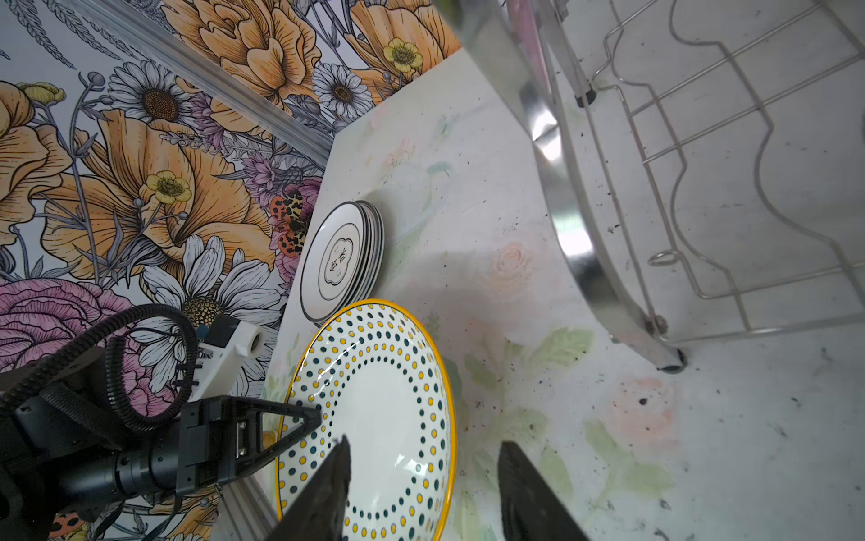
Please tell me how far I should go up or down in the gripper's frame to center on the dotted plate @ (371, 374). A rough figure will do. 0.11 meters down
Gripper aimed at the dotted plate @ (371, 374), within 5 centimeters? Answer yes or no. no
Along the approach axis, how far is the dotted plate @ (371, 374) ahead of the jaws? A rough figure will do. 0.16 meters
